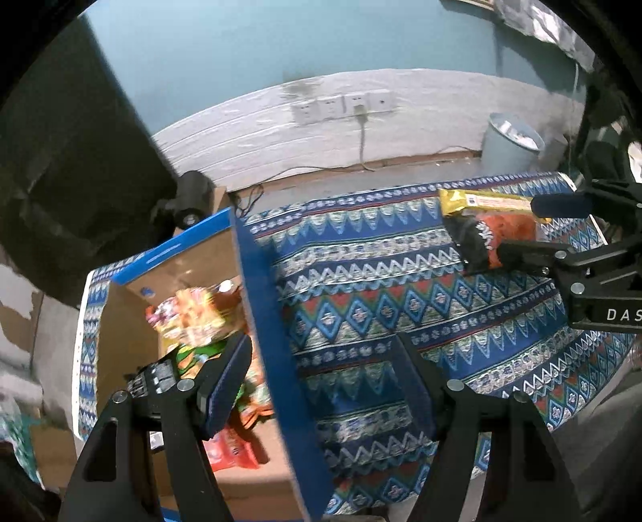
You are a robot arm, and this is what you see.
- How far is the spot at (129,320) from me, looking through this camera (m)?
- I'd say 0.270 m.
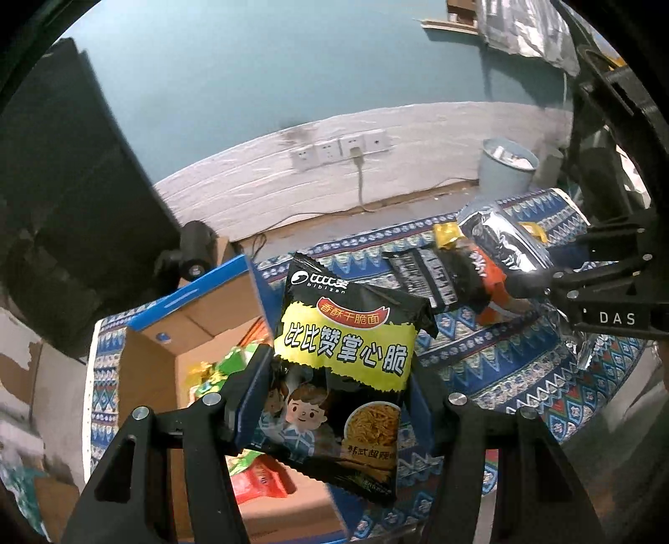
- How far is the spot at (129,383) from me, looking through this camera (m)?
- I'd say 0.235 m.
